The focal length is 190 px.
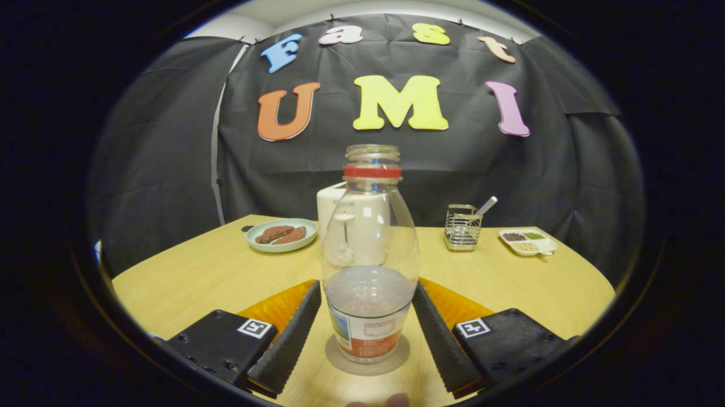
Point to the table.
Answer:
(208, 272)

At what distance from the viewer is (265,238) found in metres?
0.464

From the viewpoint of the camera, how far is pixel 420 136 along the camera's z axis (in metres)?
0.604

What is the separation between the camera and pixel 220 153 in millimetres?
825

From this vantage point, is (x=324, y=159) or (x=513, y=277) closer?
(x=513, y=277)

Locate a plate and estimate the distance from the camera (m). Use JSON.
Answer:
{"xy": [281, 235], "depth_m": 0.503}

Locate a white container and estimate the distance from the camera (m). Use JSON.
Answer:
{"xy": [340, 210], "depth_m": 0.108}

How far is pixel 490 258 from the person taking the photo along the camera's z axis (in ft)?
1.036

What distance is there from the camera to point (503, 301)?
0.619 ft

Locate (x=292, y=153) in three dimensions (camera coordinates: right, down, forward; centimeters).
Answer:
(-28.5, -23.8, 72.1)

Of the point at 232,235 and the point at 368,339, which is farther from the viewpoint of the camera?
the point at 232,235

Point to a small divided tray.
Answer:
(529, 241)

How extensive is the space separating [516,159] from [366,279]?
75.6 centimetres

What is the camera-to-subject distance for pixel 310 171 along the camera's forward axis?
0.710m

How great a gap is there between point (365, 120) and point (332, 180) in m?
0.286

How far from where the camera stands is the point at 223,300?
224 mm

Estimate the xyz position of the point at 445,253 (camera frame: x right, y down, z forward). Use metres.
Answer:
(0.175, 0.121, 0.363)

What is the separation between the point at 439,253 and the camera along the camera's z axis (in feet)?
1.213

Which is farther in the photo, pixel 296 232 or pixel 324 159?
pixel 324 159

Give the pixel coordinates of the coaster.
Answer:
(368, 368)

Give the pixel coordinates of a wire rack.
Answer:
(462,226)

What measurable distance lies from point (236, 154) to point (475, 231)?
106.0 cm

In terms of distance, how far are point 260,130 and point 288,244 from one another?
0.693 meters
